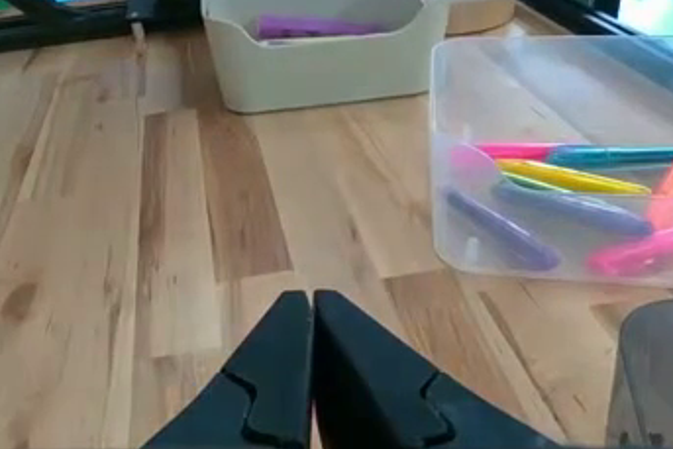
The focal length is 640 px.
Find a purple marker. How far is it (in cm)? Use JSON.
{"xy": [528, 253], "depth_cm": 32.5}
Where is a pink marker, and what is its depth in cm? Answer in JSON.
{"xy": [621, 261], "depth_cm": 31.4}
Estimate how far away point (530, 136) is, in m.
0.45
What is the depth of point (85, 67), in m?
0.65
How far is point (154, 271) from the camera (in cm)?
36.3
